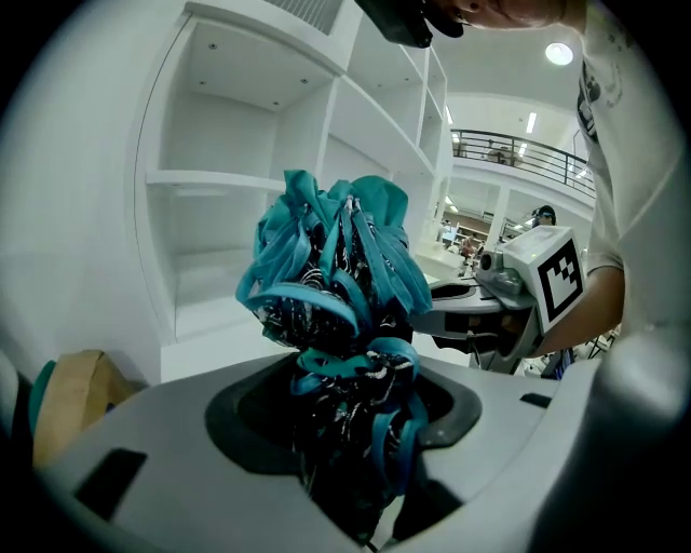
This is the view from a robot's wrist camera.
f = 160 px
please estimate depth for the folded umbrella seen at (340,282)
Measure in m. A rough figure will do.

0.09 m

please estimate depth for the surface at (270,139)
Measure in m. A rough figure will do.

0.36 m

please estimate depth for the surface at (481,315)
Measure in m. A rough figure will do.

0.12 m

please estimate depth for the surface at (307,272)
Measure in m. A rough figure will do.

0.09 m

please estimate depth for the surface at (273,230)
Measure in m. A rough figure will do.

0.09 m

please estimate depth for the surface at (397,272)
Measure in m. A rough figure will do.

0.09 m

